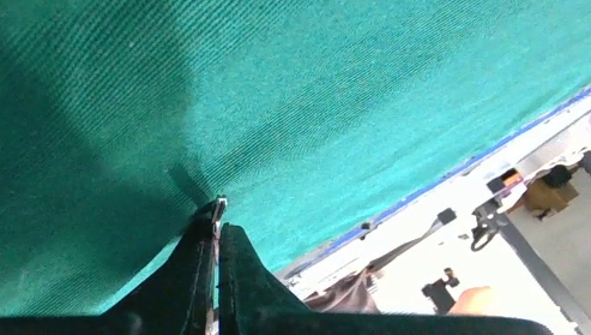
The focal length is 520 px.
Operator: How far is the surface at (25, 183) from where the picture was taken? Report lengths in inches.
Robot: 2.8 inches.
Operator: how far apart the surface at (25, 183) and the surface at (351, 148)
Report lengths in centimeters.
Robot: 11.3 centimeters.
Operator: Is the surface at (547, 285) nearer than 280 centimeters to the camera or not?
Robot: No.
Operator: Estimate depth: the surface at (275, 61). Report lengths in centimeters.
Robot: 8.5 centimeters.
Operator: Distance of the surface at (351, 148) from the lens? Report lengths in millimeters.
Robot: 167 millimeters.
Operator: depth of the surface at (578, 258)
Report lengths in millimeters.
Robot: 4794 millimeters.
